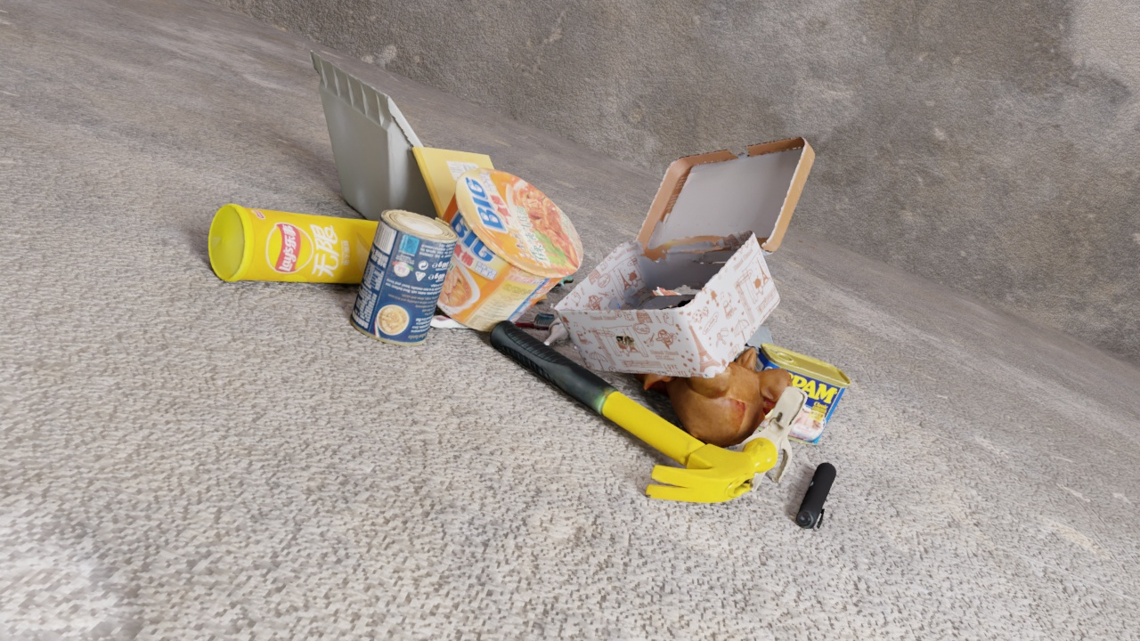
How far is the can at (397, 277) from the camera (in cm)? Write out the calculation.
Edge pixels: (422, 215), (385, 342)
Real size across the line of sight ≈ 12.6 cm
Size in pixels = sqrt((422 - 385)^2 + (342 - 215)^2) = 132 px
Focal length ≈ 820 px
Distance = focal length * real size / size in pixels = 820 * 12.6 / 132 = 78.3 cm
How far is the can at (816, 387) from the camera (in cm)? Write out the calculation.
Edge pixels: (758, 353), (850, 384)
Real size across the line of sight ≈ 10.7 cm
Size in pixels = sqrt((850 - 758)^2 + (384 - 353)^2) = 97 px
Distance = focal length * real size / size in pixels = 820 * 10.7 / 97 = 90.5 cm
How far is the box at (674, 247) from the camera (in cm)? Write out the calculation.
Edge pixels: (801, 137), (608, 372)
Real size across the line of sight ≈ 30.1 cm
Size in pixels = sqrt((801 - 608)^2 + (372 - 137)^2) = 304 px
Distance = focal length * real size / size in pixels = 820 * 30.1 / 304 = 81.2 cm
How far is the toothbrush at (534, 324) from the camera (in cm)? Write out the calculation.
Edge pixels: (431, 321), (553, 321)
Real size across the line of sight ≈ 13.3 cm
Size in pixels = 553 - 431 = 122 px
Distance = focal length * real size / size in pixels = 820 * 13.3 / 122 = 89.4 cm
